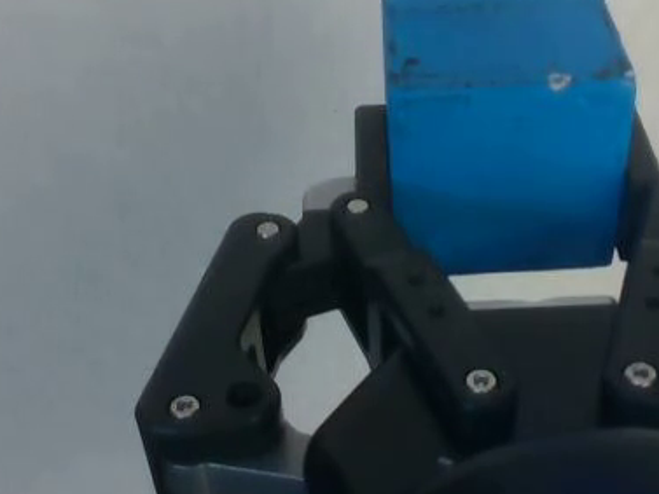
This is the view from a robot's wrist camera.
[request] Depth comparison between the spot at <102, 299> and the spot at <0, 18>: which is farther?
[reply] The spot at <102, 299> is farther.
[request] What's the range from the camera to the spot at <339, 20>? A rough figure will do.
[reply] 413 mm, roughly.
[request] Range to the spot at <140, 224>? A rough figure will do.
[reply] 470 mm.
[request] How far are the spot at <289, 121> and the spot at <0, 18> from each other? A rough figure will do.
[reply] About 116 mm apart.
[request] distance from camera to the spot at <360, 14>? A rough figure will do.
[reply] It's roughly 412 mm from the lens.
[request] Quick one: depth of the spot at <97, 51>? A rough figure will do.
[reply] Estimated at 423 mm.
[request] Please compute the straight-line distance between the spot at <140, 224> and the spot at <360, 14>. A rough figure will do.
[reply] I'd say 136 mm.
